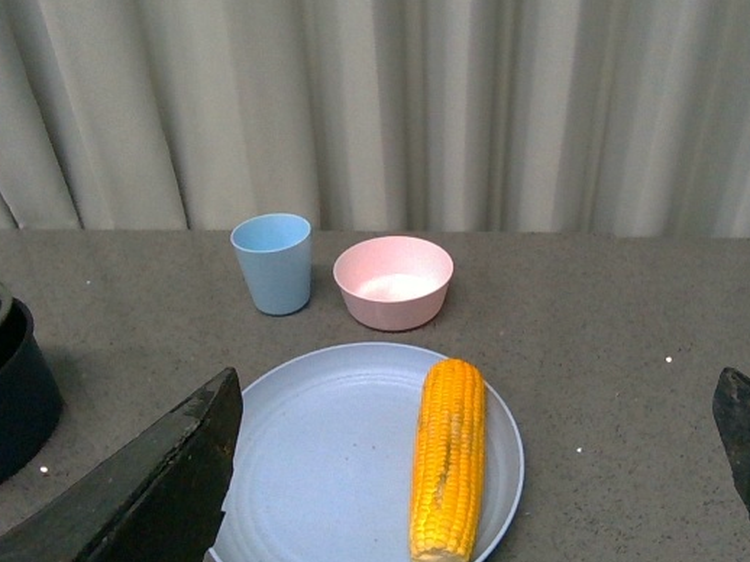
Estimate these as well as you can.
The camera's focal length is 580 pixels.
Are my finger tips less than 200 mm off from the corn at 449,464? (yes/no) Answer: No
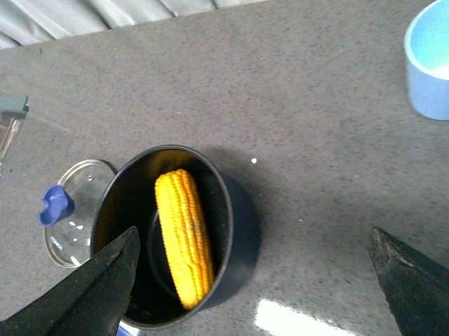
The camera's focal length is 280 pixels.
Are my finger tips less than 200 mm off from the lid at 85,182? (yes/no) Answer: No
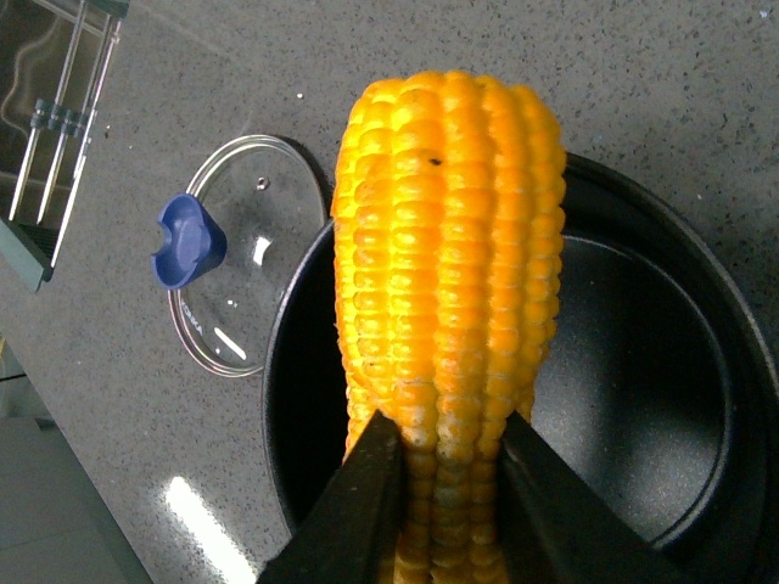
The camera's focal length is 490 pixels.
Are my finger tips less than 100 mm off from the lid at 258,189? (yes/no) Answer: No
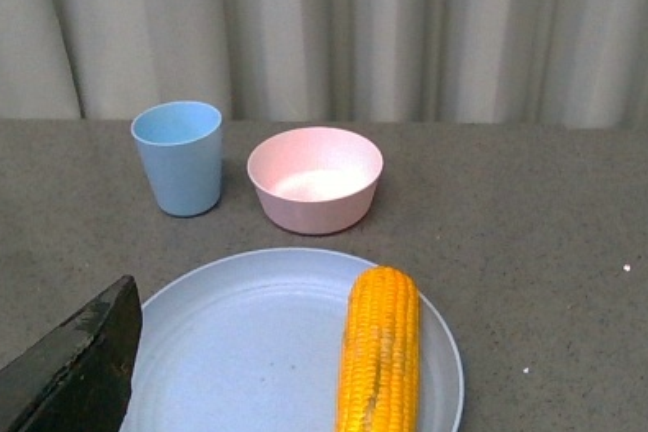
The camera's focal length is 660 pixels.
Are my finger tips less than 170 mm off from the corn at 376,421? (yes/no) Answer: No
